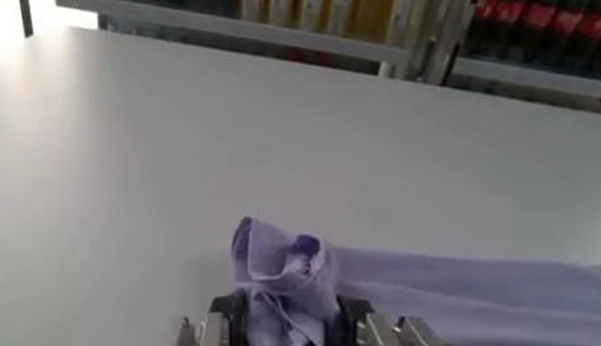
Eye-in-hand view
1. Compute the depth of the point at (325,4) in camera coordinates. Reply in plain English.
Somewhere near 1056 mm.
2. Distance, the point at (325,4) to the point at (325,3)? Reply in plain English.
Best guess: 3 mm.
3. The point at (363,8) — depth? Reply in plain English.
Close to 1055 mm.
4. Is the point at (587,1) nearer than 700 mm to the camera or not?
no
